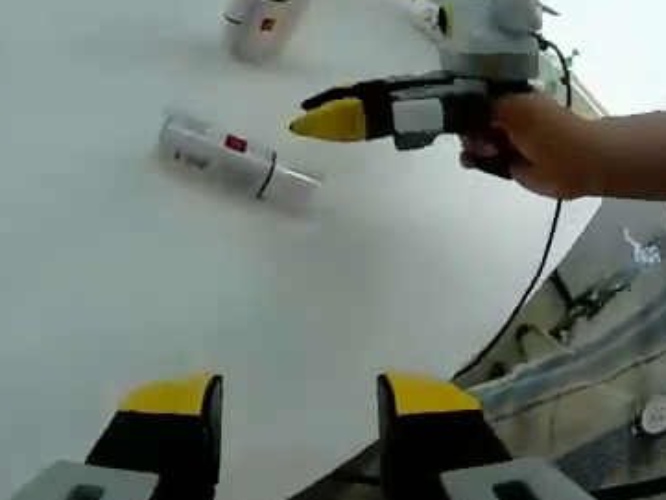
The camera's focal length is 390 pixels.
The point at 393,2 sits 991 mm from the camera.
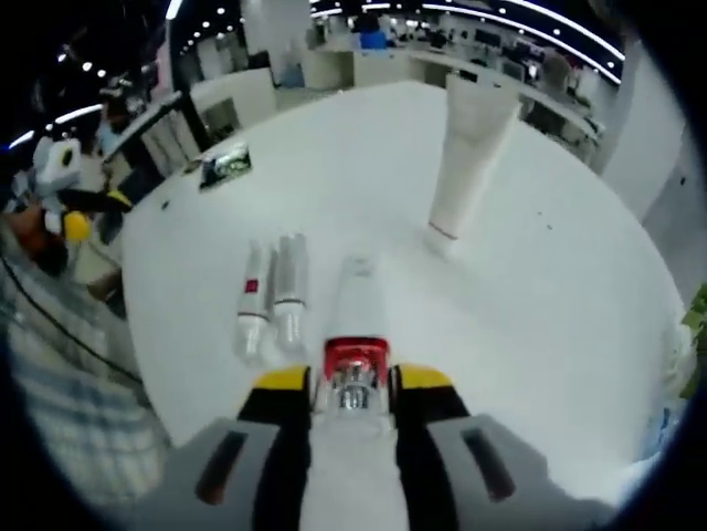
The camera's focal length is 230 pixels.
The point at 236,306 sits 230 mm from the camera.
